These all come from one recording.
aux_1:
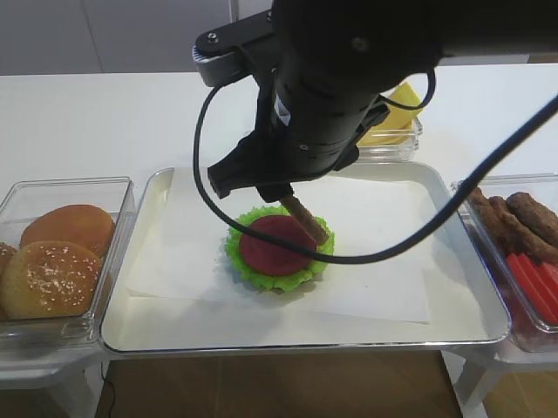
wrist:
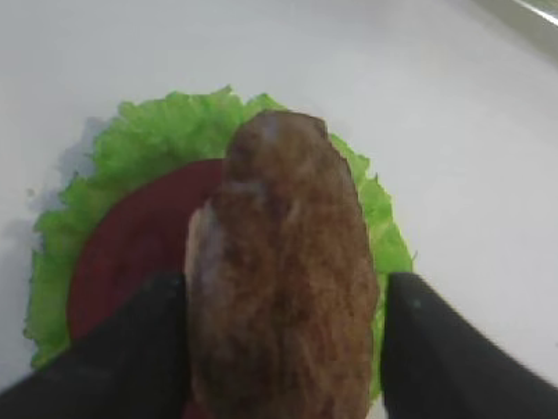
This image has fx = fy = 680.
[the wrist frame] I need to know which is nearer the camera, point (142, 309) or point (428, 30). point (142, 309)
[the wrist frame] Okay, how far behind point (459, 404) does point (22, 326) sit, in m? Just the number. 0.136
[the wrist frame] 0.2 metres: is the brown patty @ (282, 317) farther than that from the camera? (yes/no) No
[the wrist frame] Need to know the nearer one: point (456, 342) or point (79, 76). point (456, 342)
